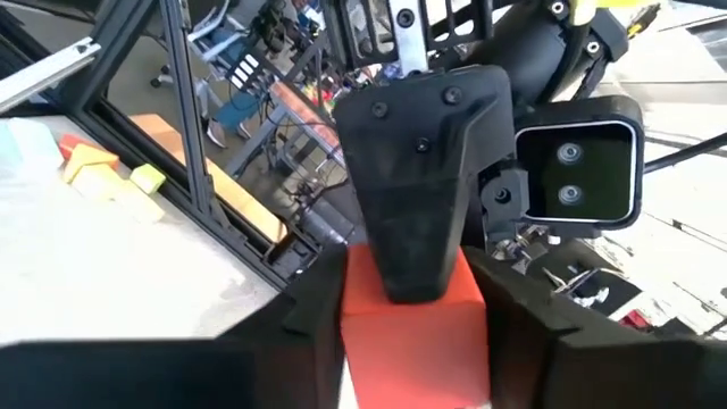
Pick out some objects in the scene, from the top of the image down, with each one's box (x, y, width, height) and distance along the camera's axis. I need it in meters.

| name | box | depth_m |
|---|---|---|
| wooden plank | [132, 115, 155, 128] | 0.650 |
| light blue block | [8, 118, 56, 52] | 0.402 |
| yellow block | [62, 144, 56, 39] | 0.424 |
| yellow block | [70, 164, 54, 37] | 0.424 |
| yellow block | [129, 164, 37, 30] | 0.472 |
| yellow block | [114, 181, 51, 42] | 0.456 |
| orange block | [341, 245, 149, 164] | 0.082 |

